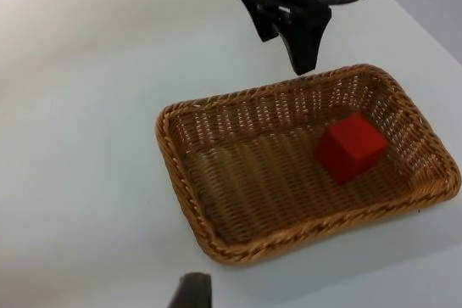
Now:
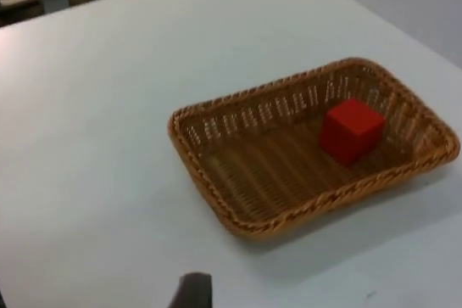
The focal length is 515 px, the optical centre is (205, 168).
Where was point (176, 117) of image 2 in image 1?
[166, 114]
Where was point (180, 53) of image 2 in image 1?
[183, 25]
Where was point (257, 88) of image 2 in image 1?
[257, 90]
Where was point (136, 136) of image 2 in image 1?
[124, 119]
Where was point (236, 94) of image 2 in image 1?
[235, 94]
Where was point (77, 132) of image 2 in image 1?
[61, 108]
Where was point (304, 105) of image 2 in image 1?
[306, 109]
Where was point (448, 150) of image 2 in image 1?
[448, 187]
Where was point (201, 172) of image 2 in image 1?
[184, 182]
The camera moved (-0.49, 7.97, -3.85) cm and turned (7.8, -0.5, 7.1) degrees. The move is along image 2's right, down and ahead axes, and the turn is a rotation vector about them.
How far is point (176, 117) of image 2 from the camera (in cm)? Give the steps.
Same point in image 1: (166, 114)
Lens distortion: small
Corrected for the turn = (166, 114) rotated by (-7.8, 0.5, -7.1) degrees = (169, 189)
Parallax in y = 189 - 117 = 72 px
Pixels from centre = 189 - 168 = 21 px
Depth = (focal length * move down - pixels from centre * move ahead) / parallax = (515 * 7.97 - 21 * (-3.85)) / 72 = (4104.55 - (-80.85)) / 72 = 4185.4 / 72 = 58.1 cm
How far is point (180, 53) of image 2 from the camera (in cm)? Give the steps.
Same point in image 1: (183, 25)
Lens distortion: small
Corrected for the turn = (183, 25) rotated by (-7.8, 0.5, -7.1) degrees = (175, 101)
Parallax in y = 101 - 53 = 48 px
Pixels from centre = 101 - 168 = -67 px
Depth = (focal length * move down - pixels from centre * move ahead) / parallax = (515 * 7.97 - (-67) * (-3.85)) / 48 = (4104.55 - 257.95) / 48 = 3846.6 / 48 = 80.1 cm
